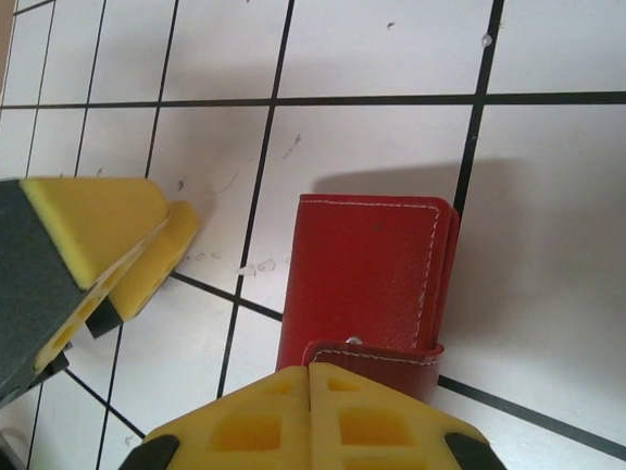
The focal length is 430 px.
<question>How far away does point (225, 431) sit from the point where this was shot?
1. 7.0cm
2. 3.2cm</question>
<answer>1.</answer>
<question>Give the 3D distance separating point (397, 109) and point (346, 156).
1. 4.8cm
2. 2.8cm</question>
<answer>2.</answer>
<question>camera distance: point (346, 156) less than point (347, 318)?
1. No
2. Yes</question>
<answer>1.</answer>
<question>Check whether the distance from the camera to point (184, 209) is below 15cm.
1. No
2. Yes</question>
<answer>1.</answer>
<question>Could you tell me how far apart point (214, 441) and point (184, 209) really are?
1. 32.2cm
2. 22.9cm
3. 16.2cm</question>
<answer>3.</answer>
<question>For this image, is the camera closer to point (397, 109) or not, when compared with point (376, 314)?
1. Yes
2. No</question>
<answer>2.</answer>
